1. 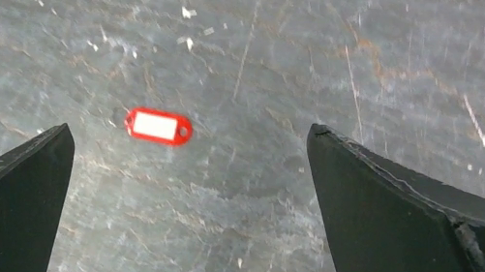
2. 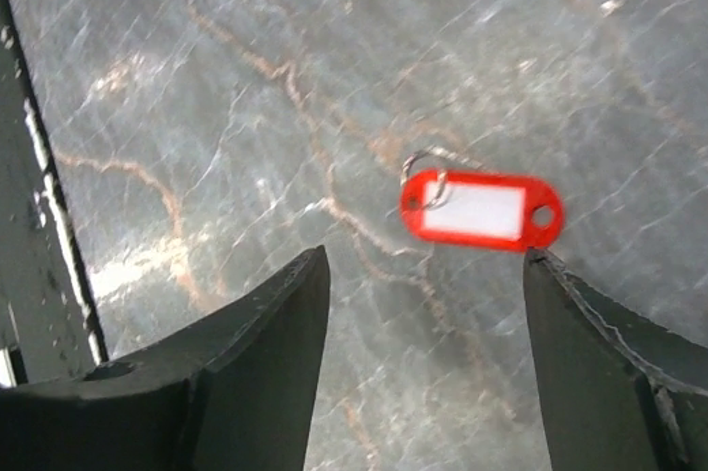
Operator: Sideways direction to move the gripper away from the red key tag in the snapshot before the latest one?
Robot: right
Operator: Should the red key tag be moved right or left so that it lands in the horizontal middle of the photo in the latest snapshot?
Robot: left
